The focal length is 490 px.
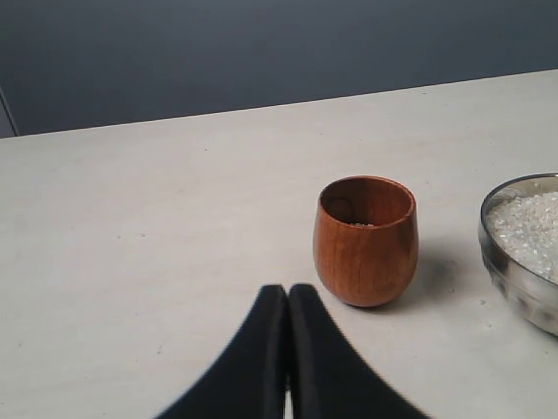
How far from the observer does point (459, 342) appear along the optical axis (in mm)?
335

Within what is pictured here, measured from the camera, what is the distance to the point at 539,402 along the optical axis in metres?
0.294

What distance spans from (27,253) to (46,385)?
0.535 feet

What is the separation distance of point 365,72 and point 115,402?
0.818m

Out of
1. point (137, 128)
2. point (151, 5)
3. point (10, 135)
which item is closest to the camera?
point (137, 128)

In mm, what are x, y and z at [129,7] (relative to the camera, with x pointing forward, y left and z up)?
(840, 260, 350)

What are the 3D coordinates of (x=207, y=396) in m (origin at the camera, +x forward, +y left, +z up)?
(0.072, 0.010, -0.027)

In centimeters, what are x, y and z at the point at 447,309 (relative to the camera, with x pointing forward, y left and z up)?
(35.9, -12.3, -7.3)

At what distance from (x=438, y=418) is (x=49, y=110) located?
868 millimetres

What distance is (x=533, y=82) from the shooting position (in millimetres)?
717

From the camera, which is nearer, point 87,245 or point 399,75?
point 87,245

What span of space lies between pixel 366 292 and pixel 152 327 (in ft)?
0.518

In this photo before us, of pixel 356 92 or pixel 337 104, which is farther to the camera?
pixel 356 92

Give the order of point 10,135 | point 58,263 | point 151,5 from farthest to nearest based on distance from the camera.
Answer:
point 10,135, point 151,5, point 58,263

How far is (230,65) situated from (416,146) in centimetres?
47.4

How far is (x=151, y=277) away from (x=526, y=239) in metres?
0.287

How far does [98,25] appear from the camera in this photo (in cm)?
84.7

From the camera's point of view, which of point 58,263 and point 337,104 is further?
point 337,104

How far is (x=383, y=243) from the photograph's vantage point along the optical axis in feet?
1.040

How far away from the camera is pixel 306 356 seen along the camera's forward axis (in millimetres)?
85

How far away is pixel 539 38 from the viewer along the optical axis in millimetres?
997

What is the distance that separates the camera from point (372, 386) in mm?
75

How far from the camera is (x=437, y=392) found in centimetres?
30.4
